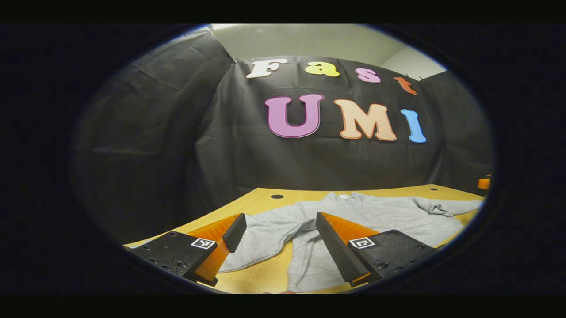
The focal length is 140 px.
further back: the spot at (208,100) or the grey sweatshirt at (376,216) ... spot at (208,100)
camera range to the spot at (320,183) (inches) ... 26.5
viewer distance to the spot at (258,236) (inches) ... 10.0
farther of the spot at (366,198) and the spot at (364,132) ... spot at (364,132)
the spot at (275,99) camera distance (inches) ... 27.4
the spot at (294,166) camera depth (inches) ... 27.2
